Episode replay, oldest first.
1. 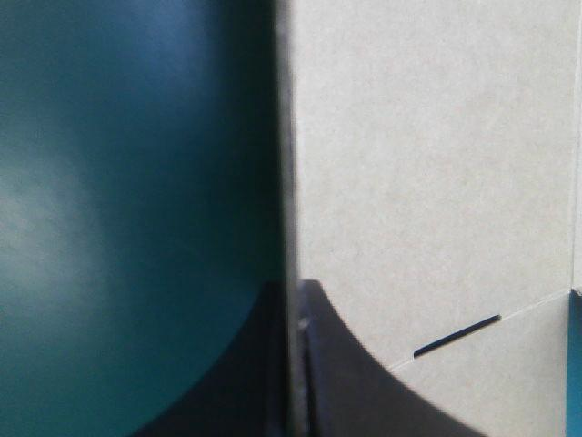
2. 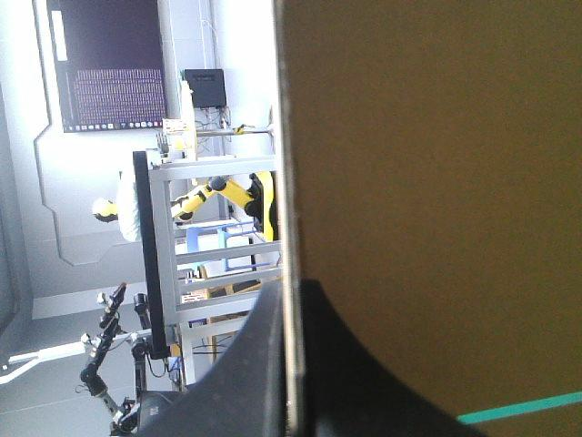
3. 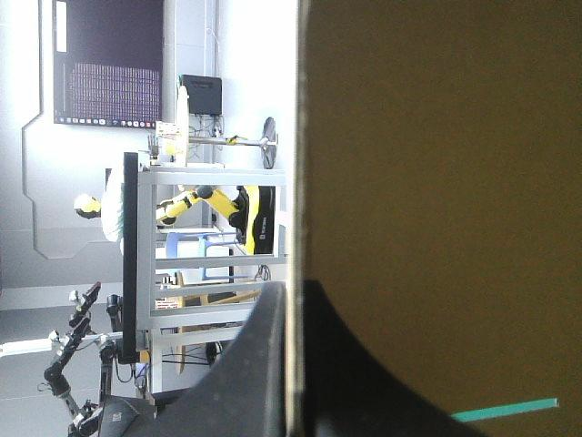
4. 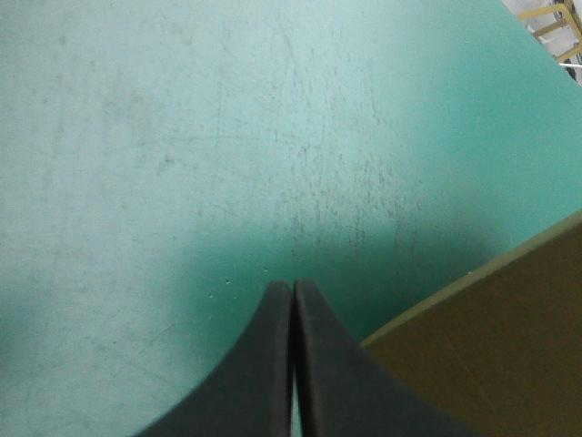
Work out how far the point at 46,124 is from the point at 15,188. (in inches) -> Best guess: 1.4 inches.
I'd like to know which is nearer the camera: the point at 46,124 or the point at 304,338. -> The point at 304,338.
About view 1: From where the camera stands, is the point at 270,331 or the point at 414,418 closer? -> The point at 414,418 is in front.
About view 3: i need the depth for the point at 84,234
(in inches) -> Roughly 206.9 inches from the viewpoint.
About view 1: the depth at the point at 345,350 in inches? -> The camera is 3.2 inches from the point at 345,350.
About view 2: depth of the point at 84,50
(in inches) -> 198.4 inches from the camera.
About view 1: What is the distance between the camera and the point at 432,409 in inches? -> Roughly 2.5 inches from the viewpoint.
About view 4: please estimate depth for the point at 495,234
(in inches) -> The point at 495,234 sits about 20.6 inches away.
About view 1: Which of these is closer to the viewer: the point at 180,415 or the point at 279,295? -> That's the point at 180,415.
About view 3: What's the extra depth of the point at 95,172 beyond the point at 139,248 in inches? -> My estimate is 138.9 inches.
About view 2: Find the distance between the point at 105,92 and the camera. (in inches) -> Roughly 203.0 inches.
